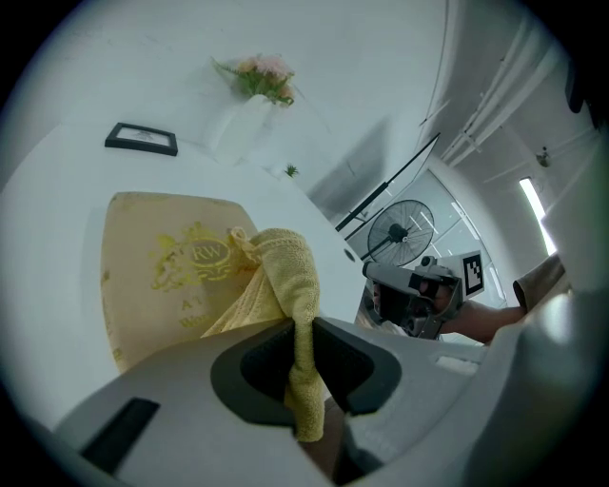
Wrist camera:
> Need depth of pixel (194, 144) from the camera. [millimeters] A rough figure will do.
about 298mm
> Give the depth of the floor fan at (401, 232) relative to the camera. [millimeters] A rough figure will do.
about 1365mm
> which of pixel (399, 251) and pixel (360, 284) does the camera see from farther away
pixel (399, 251)
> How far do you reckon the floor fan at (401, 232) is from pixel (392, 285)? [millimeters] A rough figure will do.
about 1531mm
